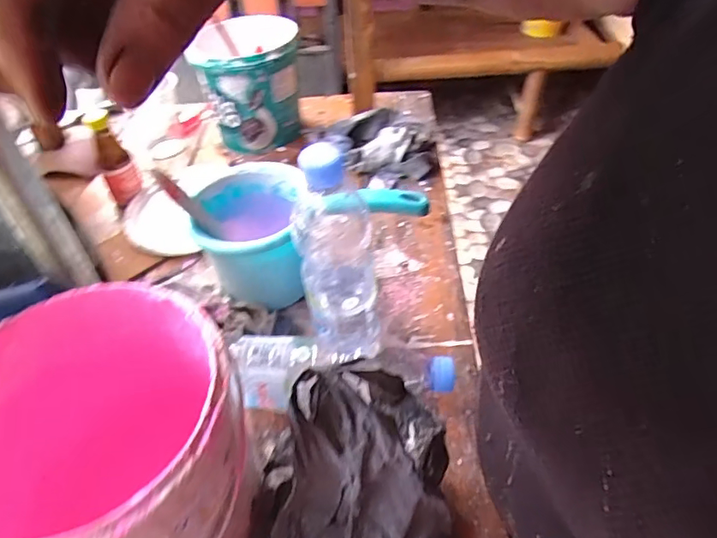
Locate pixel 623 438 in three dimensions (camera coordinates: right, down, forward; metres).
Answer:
(0.097, 0.062, 0.196)

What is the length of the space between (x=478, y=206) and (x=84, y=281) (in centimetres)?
145.1

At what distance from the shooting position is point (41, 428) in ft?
1.076

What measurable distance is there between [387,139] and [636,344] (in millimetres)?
589

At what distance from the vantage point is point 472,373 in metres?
0.504

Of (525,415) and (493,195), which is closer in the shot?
(525,415)

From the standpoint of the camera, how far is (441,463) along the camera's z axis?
357 millimetres

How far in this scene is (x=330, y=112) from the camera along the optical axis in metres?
0.880

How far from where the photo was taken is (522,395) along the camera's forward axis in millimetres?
229

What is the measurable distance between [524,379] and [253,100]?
2.044ft

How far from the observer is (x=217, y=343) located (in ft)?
1.034

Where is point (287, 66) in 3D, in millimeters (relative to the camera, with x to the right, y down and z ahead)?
(-104, -294, 722)

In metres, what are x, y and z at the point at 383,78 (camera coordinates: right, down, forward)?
(0.087, -0.698, 1.853)

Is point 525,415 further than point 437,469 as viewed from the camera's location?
No

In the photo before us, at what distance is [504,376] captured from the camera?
0.235 m

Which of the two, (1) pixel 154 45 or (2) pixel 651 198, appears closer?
(1) pixel 154 45

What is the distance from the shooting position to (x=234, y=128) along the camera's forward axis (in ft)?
2.467

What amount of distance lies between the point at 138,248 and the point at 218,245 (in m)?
0.210

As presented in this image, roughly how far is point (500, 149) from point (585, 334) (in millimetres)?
1867

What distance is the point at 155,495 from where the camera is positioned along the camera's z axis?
24.9 cm

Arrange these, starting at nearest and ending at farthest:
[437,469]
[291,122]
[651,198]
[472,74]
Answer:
[651,198], [437,469], [291,122], [472,74]

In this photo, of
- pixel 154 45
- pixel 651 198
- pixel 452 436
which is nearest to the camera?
pixel 154 45

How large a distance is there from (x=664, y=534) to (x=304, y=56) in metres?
1.726
